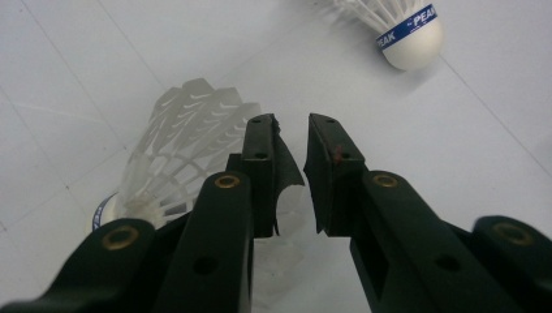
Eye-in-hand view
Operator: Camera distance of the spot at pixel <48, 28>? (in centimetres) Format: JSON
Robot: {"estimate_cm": 14.0}
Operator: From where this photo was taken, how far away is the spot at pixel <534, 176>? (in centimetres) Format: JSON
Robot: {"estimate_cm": 13.6}
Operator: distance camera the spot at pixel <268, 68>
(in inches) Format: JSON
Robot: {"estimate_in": 5.5}
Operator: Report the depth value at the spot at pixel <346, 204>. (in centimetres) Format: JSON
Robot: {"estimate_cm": 8.0}
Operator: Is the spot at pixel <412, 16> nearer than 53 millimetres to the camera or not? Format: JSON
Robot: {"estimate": false}
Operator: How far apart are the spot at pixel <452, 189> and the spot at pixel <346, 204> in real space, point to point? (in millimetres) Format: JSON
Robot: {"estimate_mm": 83}
